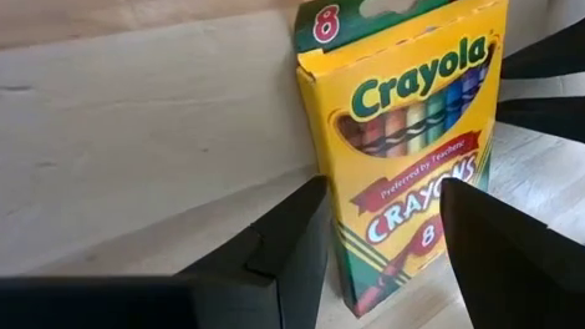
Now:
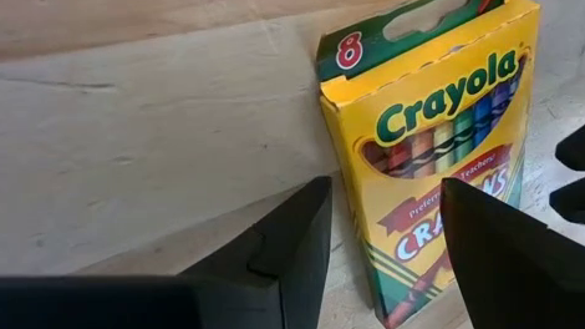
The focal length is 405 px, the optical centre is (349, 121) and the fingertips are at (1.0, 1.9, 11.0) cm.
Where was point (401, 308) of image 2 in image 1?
[370, 293]
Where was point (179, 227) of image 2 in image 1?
[116, 233]
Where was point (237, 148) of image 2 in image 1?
[178, 151]
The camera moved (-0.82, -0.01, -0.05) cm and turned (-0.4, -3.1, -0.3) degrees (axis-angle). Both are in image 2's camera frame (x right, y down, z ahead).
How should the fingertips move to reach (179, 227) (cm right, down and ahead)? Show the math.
In image 1: (116, 233)
Lens distortion: small
Without the rotation = (116, 233) rotated by (0.4, 3.1, 0.3) degrees = (144, 226)
Parallax in x = 144 - 179 = -35 px
Pixels from centre = 144 - 349 = -205 px
Depth = (focal length · move right - pixels from centre · move ahead) / parallax = (405 · (-0.82) - (-205) · (-0.05)) / (-35) = (-332.1 - 10.25) / (-35) = -342.35 / (-35) = 9.8 cm
Right of the camera = (x - centre x) · depth / focal length = (179 - 349) · 9.8 / 405 = -4.1 cm
Down from the camera = (y - centre y) · depth / focal length = (227 - 121) · 9.8 / 405 = 2.6 cm
From the fingertips = (right, down, depth) - fingertips = (-4.1, 2.6, 9.8) - (1.0, 1.9, 11.0) = (-5.1, 0.7, -1.2) cm
If I closed now, would that point be between the fingertips? no
